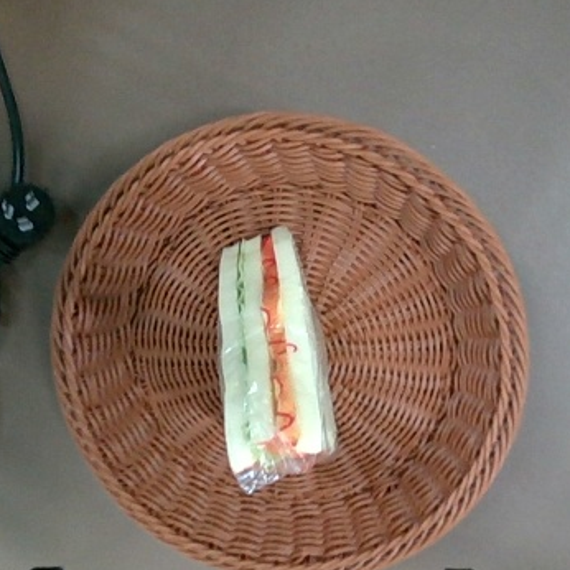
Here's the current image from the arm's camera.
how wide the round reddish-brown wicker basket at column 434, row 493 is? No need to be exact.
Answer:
approx. 29 centimetres
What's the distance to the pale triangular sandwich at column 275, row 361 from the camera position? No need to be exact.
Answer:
approx. 35 centimetres
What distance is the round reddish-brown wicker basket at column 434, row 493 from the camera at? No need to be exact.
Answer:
approx. 41 centimetres
